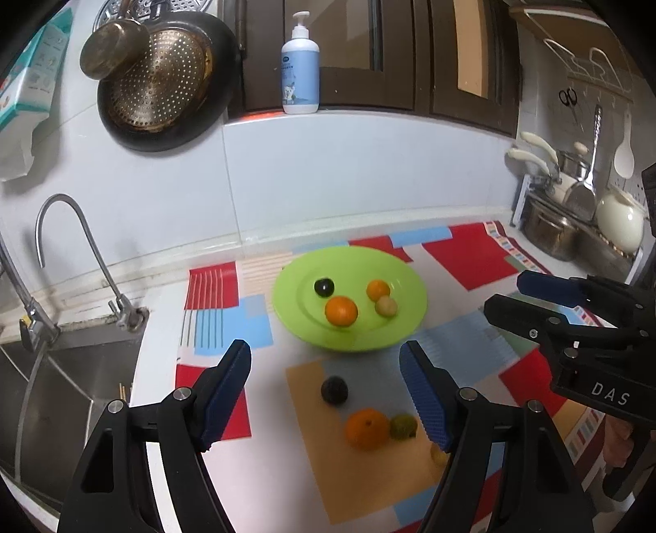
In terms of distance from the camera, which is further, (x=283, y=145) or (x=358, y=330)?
(x=283, y=145)

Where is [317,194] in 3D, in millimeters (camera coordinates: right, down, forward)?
(-14, -142, 410)

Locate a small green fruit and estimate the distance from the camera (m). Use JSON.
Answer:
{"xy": [403, 427], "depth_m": 0.192}

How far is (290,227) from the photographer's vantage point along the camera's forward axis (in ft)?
1.417

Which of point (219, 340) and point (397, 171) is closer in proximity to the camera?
point (219, 340)

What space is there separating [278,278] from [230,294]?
0.081 metres

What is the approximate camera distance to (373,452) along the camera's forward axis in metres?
0.193

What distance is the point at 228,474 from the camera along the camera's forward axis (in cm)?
17.0

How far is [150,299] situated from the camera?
1.213ft

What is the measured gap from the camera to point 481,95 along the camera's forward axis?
418 millimetres

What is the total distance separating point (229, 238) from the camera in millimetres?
409

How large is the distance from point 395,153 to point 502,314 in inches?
14.67

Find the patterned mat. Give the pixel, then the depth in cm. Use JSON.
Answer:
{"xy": [230, 323], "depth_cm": 32.8}

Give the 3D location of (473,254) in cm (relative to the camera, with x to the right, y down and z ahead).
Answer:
(30.6, -4.9, 45.3)

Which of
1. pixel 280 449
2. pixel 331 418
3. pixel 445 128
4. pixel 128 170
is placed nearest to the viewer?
pixel 280 449

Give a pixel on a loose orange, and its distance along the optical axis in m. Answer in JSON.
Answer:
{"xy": [366, 429], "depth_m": 0.185}

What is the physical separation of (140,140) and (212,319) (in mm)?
282

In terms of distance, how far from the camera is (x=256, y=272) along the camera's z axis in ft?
1.328

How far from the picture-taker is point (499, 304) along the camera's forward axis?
11.9cm

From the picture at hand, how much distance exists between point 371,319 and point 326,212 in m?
0.211
